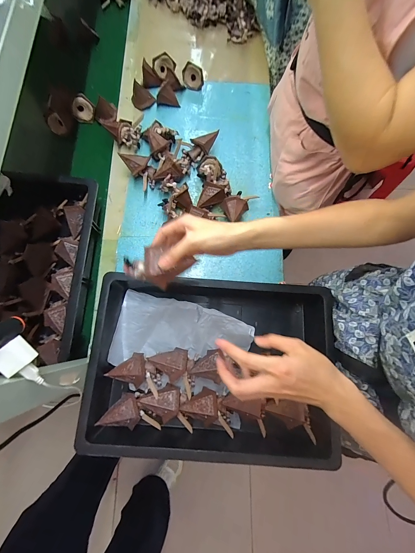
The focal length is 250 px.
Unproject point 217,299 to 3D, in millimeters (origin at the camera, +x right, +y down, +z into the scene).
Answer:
(22, 52, 563)

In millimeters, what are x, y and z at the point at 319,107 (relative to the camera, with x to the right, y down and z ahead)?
(179, -271, 392)

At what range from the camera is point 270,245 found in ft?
1.164

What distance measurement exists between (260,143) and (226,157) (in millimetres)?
102

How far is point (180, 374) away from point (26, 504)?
130.7cm

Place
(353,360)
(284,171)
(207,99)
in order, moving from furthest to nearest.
(207,99) > (284,171) > (353,360)

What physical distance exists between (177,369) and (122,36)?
1014 mm

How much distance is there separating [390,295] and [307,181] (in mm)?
296

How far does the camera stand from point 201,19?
70.9 cm

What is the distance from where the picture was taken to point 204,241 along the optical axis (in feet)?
1.055

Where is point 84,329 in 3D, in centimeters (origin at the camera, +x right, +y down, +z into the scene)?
(-28.2, 12.1, 56.2)

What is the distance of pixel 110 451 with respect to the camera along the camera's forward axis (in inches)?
16.17

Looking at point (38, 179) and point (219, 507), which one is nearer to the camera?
point (38, 179)

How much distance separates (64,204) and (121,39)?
0.638 meters

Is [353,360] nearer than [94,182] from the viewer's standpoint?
Yes

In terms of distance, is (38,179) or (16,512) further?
(16,512)

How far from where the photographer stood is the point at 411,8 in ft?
0.777

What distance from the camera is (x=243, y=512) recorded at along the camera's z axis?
1.200 metres

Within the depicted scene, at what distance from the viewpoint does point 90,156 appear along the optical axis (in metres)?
0.663

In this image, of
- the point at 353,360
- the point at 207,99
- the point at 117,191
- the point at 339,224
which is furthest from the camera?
the point at 207,99

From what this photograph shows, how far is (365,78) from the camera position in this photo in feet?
0.836

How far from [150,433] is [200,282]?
29.6cm

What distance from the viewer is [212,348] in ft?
1.707
